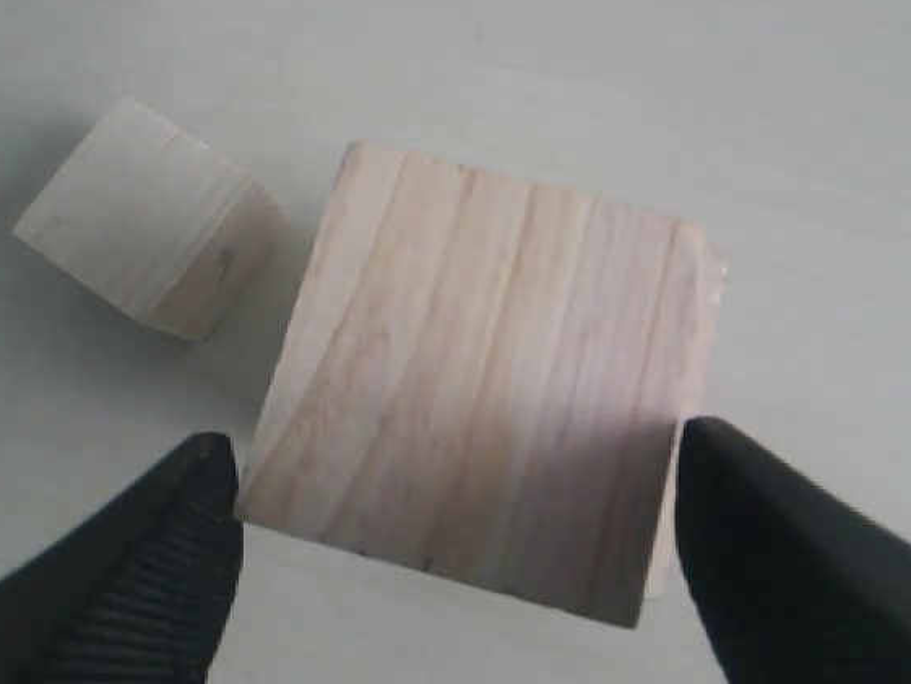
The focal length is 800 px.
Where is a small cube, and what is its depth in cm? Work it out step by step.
Location: (145, 216)
Opposite edges: (69, 161), (244, 284)
Size in pixels = sqrt((244 - 69)^2 + (284 - 161)^2) = 214 px
Actual size: about 6.3 cm
Distance = focal length * actual size / size in pixels = 800 * 6.3 / 214 = 23.6 cm
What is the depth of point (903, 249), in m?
0.264
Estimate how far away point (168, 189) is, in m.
0.223
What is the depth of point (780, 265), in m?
0.264
